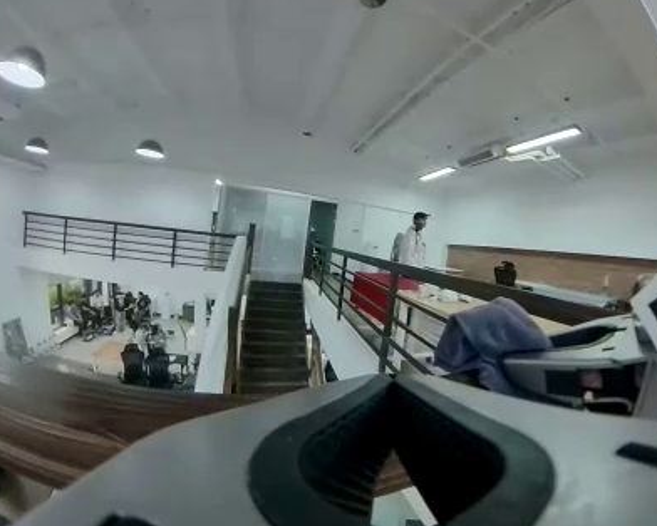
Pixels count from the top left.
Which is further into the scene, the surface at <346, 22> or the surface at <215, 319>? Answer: surface at <215, 319>
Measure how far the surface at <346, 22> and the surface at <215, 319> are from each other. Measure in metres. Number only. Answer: 4.20
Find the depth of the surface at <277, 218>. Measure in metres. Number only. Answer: 8.41
